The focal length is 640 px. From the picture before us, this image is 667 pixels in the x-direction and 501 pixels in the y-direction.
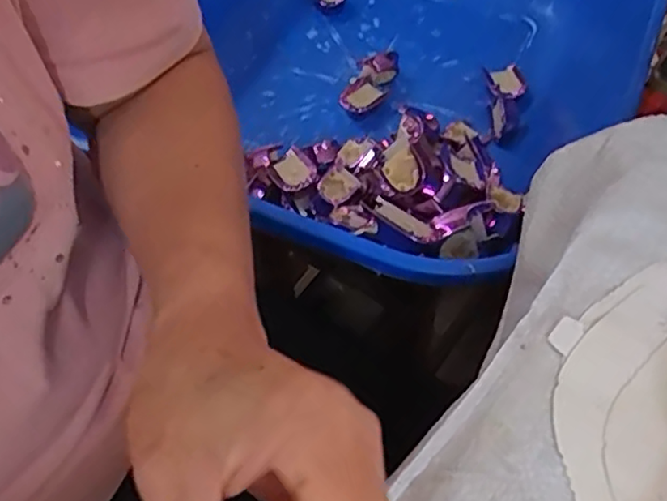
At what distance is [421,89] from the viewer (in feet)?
2.361

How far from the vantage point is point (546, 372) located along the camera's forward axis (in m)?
0.272

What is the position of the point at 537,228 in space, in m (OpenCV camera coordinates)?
(0.111, -0.012, 0.349)

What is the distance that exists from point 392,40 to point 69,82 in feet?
1.820

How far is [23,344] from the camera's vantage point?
265 mm

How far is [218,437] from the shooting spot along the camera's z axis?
0.181 meters

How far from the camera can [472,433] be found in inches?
10.34

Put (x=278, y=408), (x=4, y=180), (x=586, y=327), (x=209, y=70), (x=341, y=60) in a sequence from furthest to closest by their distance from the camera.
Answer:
1. (x=341, y=60)
2. (x=209, y=70)
3. (x=586, y=327)
4. (x=4, y=180)
5. (x=278, y=408)

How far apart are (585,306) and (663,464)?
0.072m

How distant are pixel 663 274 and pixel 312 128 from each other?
475 mm

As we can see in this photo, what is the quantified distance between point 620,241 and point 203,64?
8.66 inches

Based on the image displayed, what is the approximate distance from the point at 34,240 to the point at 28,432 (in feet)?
0.301

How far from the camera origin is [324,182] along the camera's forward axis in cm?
57.0

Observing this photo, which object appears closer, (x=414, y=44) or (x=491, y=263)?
(x=491, y=263)

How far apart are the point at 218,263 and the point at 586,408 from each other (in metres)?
0.160

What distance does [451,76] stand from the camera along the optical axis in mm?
722

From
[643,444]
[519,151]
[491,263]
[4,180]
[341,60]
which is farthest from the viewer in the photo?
[341,60]

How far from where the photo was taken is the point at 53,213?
25.5 cm

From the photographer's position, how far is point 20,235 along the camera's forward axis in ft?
0.797

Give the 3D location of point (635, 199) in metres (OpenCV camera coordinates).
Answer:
(0.148, -0.025, 0.314)

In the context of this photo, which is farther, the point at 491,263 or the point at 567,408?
the point at 491,263

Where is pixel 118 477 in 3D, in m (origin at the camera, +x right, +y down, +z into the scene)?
(-0.118, 0.124, 0.350)
